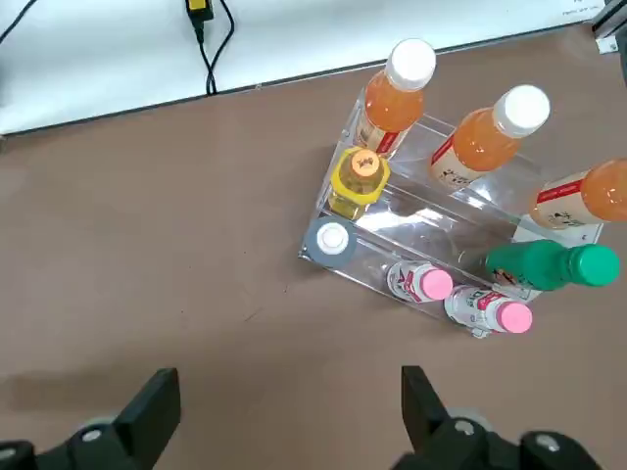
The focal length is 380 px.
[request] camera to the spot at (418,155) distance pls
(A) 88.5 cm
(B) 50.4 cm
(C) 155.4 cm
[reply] (B) 50.4 cm
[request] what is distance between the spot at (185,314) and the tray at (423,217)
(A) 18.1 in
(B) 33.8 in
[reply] (A) 18.1 in
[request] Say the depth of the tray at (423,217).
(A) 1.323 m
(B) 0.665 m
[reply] (B) 0.665 m
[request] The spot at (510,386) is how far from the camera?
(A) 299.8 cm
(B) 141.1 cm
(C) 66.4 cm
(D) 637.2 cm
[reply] (C) 66.4 cm
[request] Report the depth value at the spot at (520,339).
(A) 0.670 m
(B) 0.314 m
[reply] (A) 0.670 m
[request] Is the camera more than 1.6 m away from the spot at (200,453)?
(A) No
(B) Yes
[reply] (A) No
